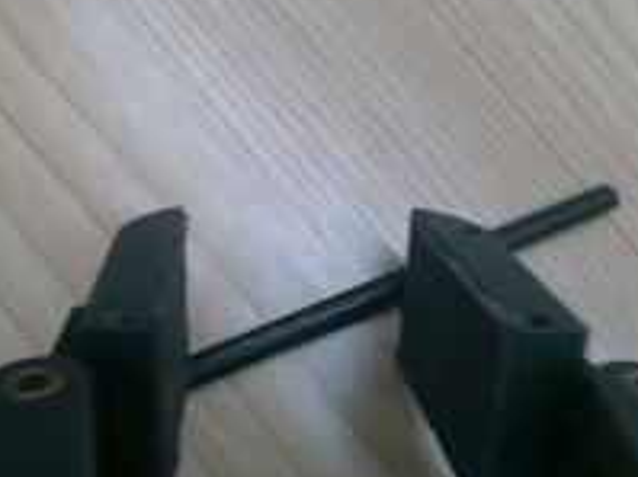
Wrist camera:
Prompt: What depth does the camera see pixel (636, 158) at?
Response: 12.6 centimetres.

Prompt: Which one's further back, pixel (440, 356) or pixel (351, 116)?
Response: Pixel (351, 116).

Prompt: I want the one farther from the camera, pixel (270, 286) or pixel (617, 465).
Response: Pixel (270, 286).

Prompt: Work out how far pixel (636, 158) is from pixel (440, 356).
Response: 6.3 centimetres.

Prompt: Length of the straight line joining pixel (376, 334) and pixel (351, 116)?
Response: 3.8 centimetres.

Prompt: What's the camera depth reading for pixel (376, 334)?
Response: 11.2 centimetres.

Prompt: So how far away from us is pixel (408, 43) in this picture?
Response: 12.8 centimetres.

